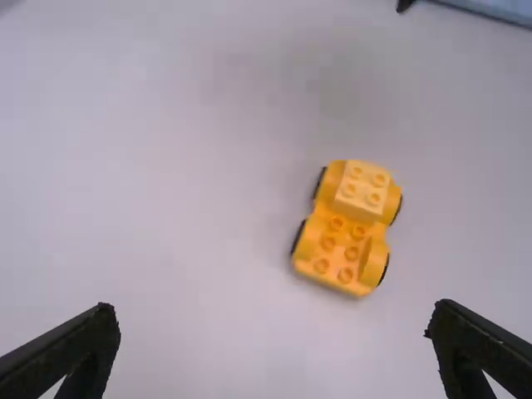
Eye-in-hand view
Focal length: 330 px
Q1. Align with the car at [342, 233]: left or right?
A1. right

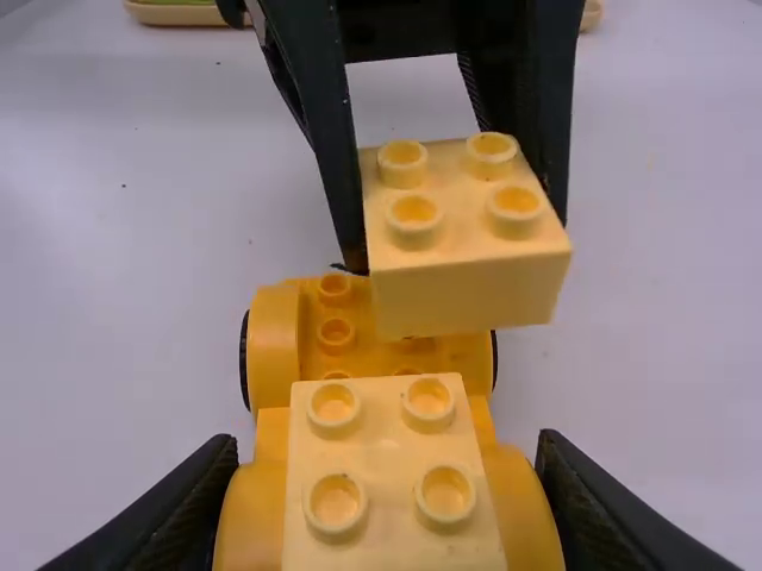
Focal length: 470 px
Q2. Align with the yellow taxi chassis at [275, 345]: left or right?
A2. left

